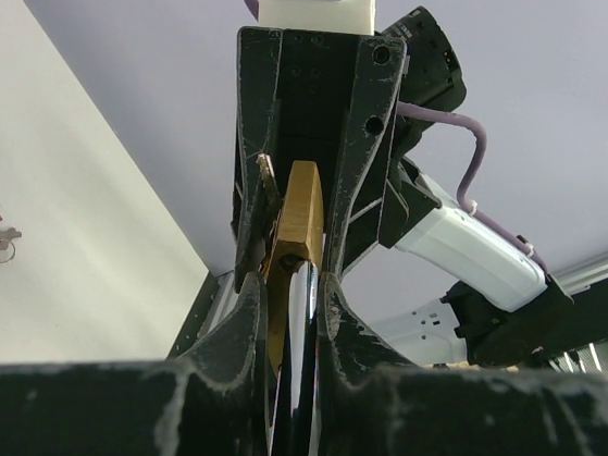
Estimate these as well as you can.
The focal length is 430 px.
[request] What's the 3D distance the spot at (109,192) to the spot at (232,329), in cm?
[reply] Approx. 54.6 centimetres
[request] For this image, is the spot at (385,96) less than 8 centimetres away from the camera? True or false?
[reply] False
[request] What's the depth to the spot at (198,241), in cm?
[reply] Approx. 79.6 centimetres
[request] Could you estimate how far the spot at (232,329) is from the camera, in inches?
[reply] Approx. 3.7 inches
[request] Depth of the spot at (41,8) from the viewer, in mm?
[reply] Approx. 644 millimetres
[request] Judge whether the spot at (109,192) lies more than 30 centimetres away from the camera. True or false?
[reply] True
